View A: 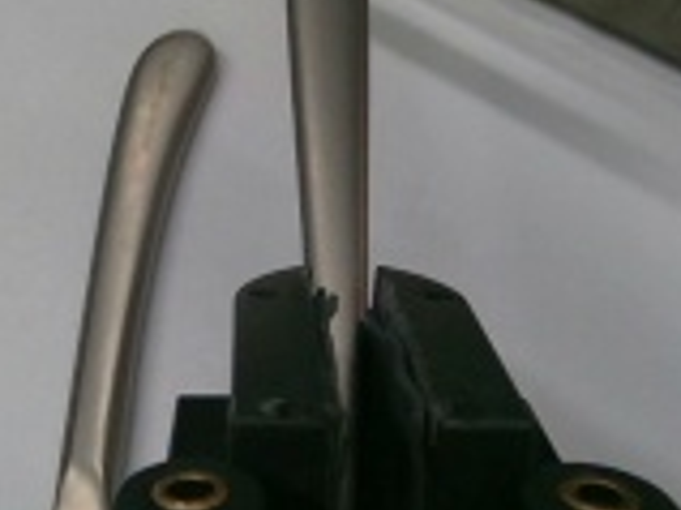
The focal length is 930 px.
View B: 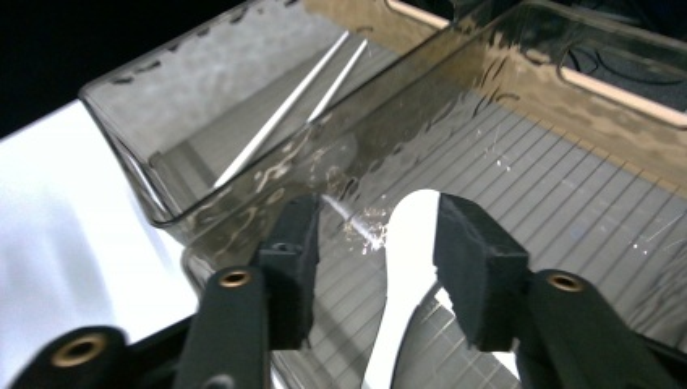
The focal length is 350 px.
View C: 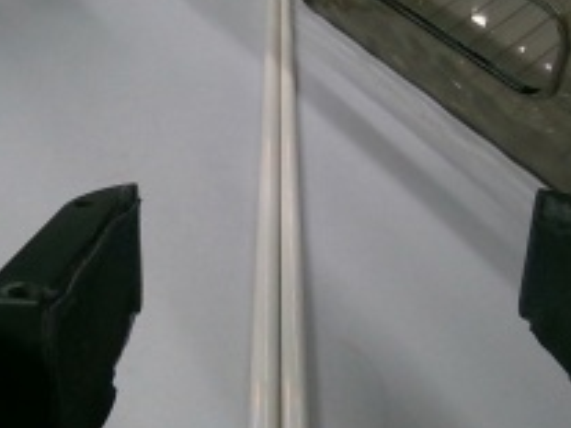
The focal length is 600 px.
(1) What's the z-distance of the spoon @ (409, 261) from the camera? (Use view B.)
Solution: approx. 7.9 inches
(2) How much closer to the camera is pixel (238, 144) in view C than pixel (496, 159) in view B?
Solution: 1.7 inches
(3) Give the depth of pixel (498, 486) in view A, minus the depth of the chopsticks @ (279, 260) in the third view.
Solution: -4.3 inches
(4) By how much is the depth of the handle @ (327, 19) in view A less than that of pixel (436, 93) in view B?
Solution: 5.1 inches
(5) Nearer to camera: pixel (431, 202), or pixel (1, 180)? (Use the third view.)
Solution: pixel (431, 202)
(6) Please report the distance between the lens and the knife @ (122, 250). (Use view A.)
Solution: approx. 7.4 inches
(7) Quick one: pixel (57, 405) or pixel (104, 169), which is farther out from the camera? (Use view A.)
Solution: pixel (104, 169)
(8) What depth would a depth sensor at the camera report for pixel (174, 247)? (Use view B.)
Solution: approx. 10.0 inches
